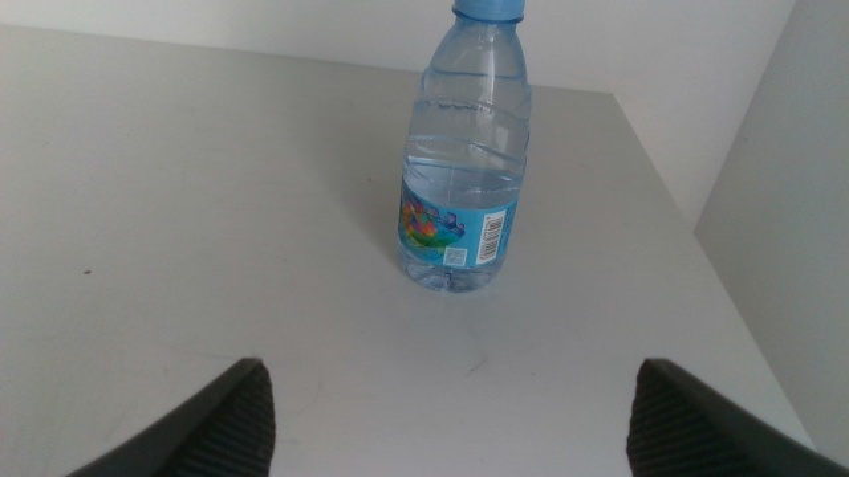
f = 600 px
How should I move, left or right, to get my gripper in line with the bottle @ (x=467, y=139)?
=> right
To aim at the bottle @ (x=467, y=139), must I shift up or down in what my camera sees?
=> up
What advance is still needed to bring the fingertips level with the bottle @ (x=467, y=139)? A rough figure will do.
=> around 19 centimeters
